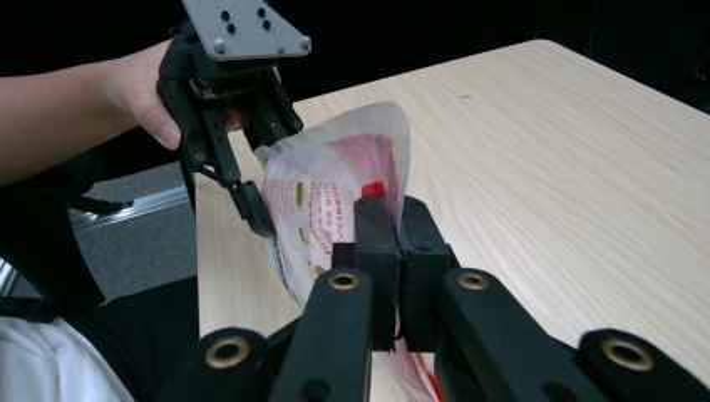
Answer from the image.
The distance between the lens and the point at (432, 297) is 0.081 meters.
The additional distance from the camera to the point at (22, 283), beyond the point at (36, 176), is 0.780 meters.
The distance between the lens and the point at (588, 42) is 1.342 meters.
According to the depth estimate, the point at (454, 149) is 0.430 meters from the camera.
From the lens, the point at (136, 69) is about 0.251 meters away.
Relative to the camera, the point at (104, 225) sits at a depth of 1.274 meters.
